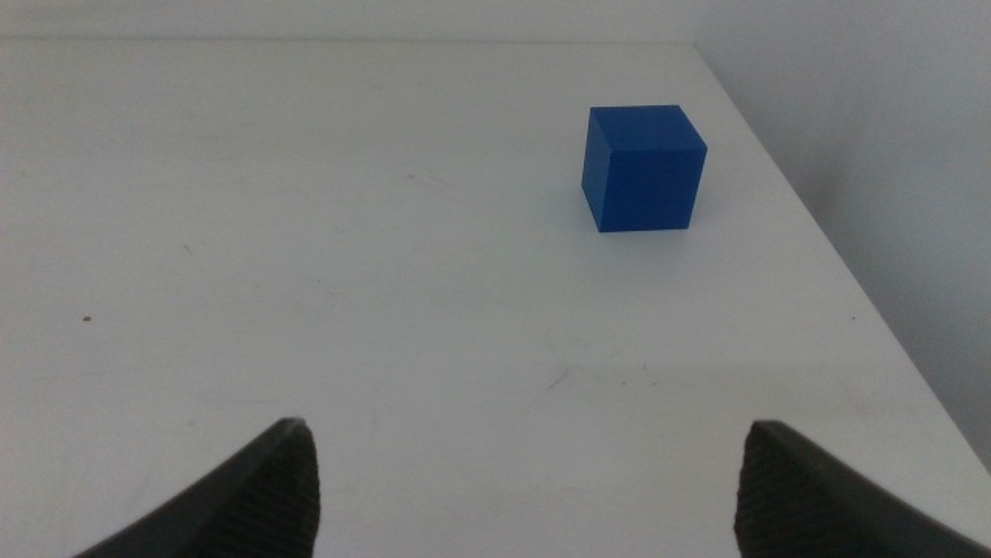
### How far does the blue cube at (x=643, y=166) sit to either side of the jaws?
right 6.9 centimetres

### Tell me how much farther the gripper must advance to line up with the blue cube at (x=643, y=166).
about 25.6 centimetres

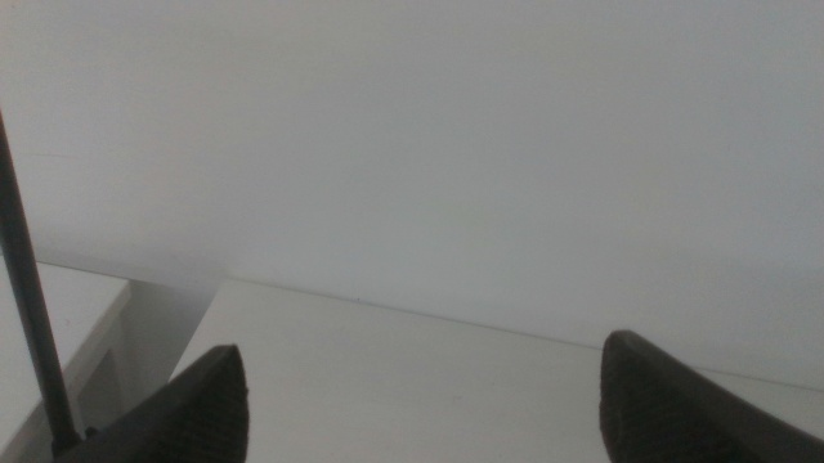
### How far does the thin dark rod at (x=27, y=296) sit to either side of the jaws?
left 25.3 centimetres

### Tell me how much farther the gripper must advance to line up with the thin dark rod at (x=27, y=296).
about 24.0 centimetres

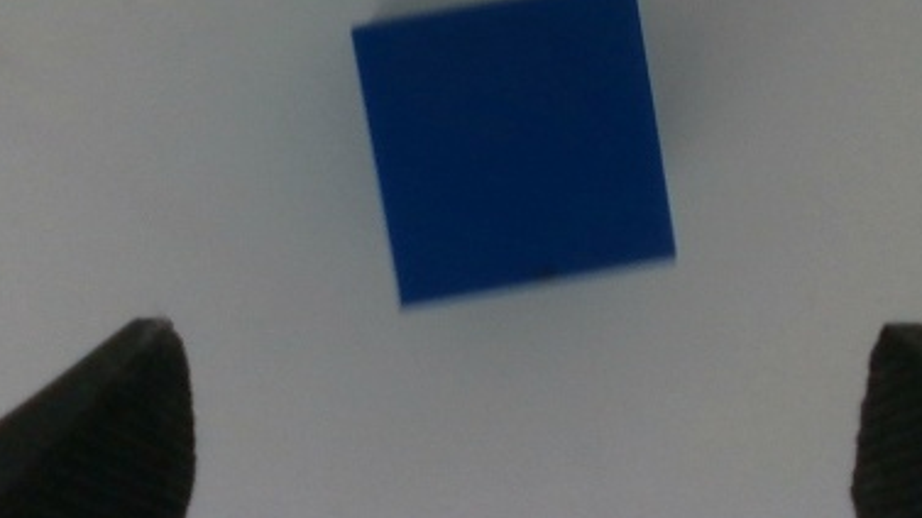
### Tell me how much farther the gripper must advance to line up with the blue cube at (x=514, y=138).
about 7.5 centimetres

